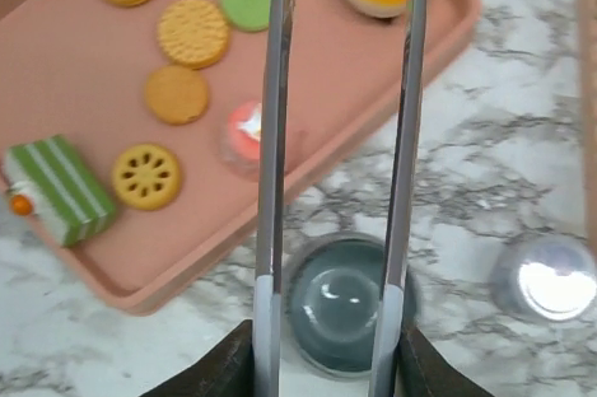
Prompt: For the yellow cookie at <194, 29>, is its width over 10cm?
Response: No.

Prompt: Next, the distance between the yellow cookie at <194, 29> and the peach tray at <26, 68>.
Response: ~11.9cm.

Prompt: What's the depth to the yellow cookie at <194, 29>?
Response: ~37.5cm.

